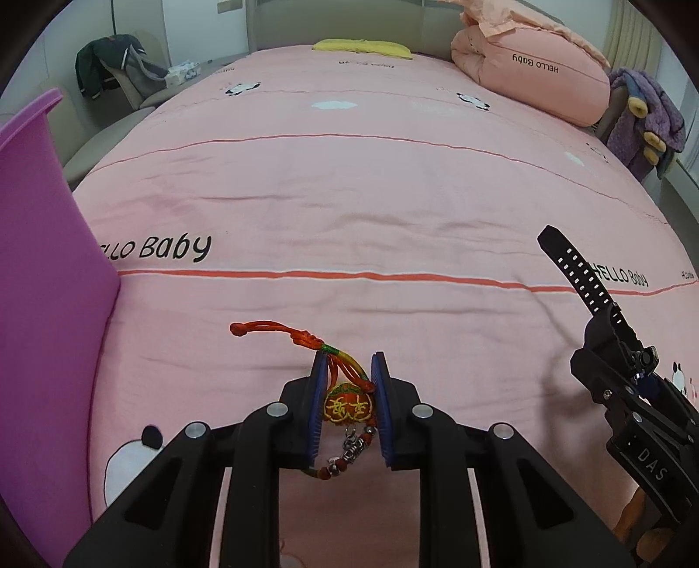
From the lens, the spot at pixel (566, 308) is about 19 cm away.
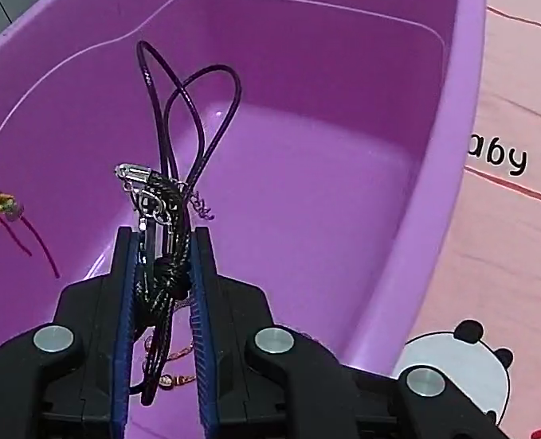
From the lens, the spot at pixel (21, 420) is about 6 cm away.
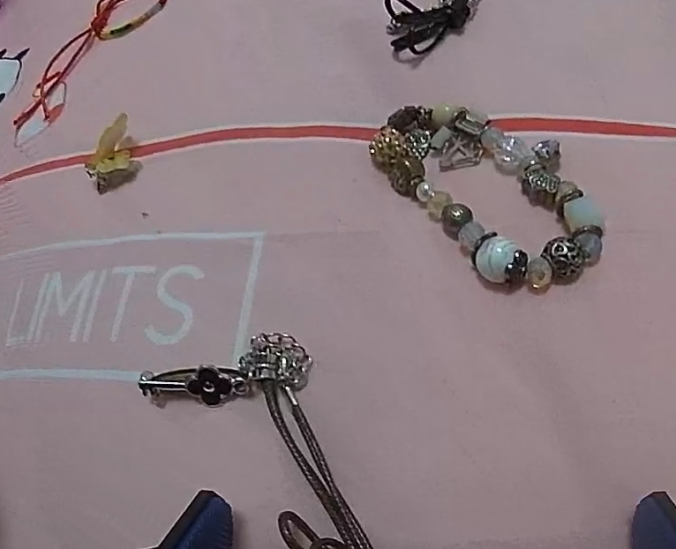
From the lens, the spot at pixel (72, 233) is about 18 cm away.
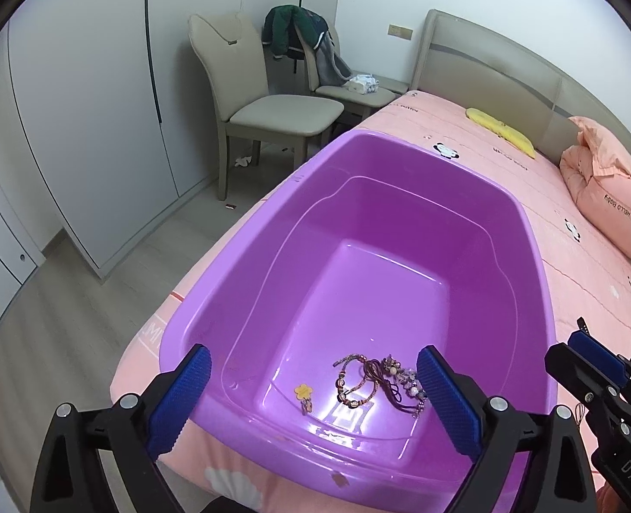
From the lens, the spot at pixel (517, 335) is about 18 cm away.
